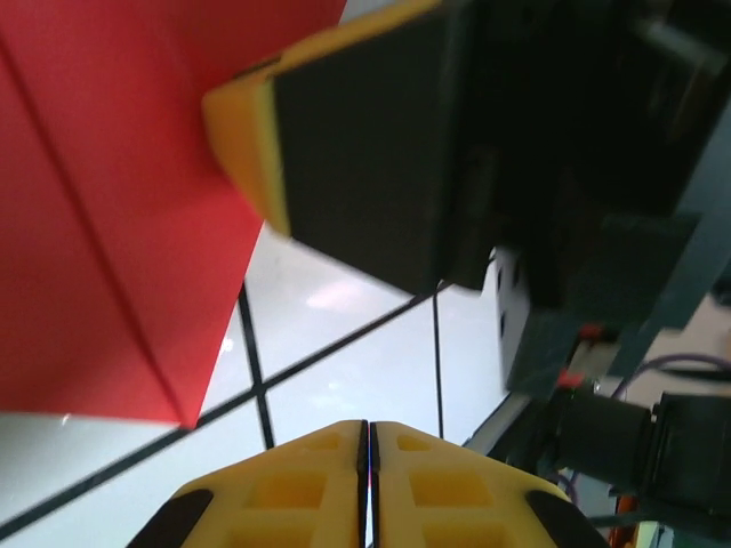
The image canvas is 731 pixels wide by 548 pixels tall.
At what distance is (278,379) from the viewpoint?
5.76 inches

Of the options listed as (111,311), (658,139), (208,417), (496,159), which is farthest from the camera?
(208,417)

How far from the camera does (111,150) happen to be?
0.101m

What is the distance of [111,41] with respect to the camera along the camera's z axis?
0.321 ft

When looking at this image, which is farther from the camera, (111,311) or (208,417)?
(208,417)

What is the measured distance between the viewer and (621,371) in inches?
3.27

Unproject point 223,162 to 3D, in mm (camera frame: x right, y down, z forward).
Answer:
(-36, -29, 115)

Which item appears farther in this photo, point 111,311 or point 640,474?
point 640,474

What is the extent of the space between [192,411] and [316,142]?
83 millimetres

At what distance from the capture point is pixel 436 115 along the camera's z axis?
0.077 meters

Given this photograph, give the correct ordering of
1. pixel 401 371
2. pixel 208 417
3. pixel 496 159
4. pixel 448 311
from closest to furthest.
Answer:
1. pixel 496 159
2. pixel 208 417
3. pixel 401 371
4. pixel 448 311

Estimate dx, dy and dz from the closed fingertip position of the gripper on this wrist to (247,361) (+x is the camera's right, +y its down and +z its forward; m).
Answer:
(-0.037, -0.009, 0.043)

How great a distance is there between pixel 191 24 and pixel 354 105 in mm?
60

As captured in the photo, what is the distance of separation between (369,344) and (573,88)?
0.125 meters

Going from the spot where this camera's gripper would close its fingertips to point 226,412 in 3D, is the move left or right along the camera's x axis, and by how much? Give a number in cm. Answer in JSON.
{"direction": "left", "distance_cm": 4.2}

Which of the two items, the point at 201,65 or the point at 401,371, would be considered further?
the point at 401,371

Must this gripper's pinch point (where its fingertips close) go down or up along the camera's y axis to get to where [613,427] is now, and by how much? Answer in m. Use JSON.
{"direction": "down", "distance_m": 0.070}

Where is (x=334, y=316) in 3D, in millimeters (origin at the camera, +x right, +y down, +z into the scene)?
(-11, 14, 162)

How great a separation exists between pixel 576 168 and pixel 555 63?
1.7 cm

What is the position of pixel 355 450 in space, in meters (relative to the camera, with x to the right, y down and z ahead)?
(-0.001, 0.029, 0.076)

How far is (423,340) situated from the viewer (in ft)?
0.690

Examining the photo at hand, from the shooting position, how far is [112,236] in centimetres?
10.3

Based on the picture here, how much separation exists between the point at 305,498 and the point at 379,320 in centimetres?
11.4

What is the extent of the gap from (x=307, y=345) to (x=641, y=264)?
0.364 ft

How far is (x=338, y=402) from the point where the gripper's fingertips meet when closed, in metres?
0.079

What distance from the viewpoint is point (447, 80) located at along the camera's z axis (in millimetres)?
73

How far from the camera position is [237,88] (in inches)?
3.60
